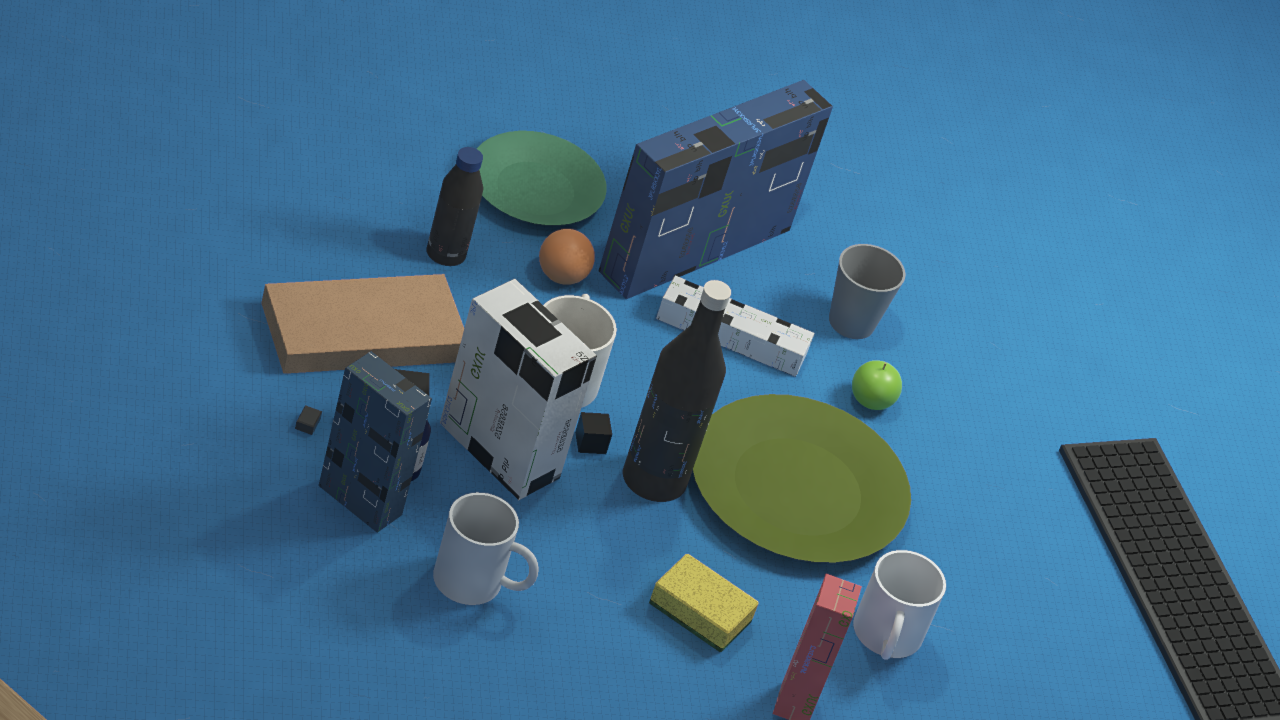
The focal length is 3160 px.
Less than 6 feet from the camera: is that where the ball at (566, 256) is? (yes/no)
no
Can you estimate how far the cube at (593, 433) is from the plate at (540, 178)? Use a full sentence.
As the crow flies, the plate at (540, 178) to the cube at (593, 433) is 1.5 feet.
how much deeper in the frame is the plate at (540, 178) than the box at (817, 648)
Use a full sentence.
The plate at (540, 178) is more remote from the camera than the box at (817, 648) by 2.0 feet.
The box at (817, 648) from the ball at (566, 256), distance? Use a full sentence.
Between the box at (817, 648) and the ball at (566, 256), the distance is 2.2 feet.
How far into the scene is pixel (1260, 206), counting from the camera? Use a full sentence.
The estimated depth of pixel (1260, 206) from the camera is 13.8 feet.
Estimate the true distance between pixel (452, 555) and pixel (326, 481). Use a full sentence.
Pixel (452, 555) and pixel (326, 481) are 0.6 feet apart.
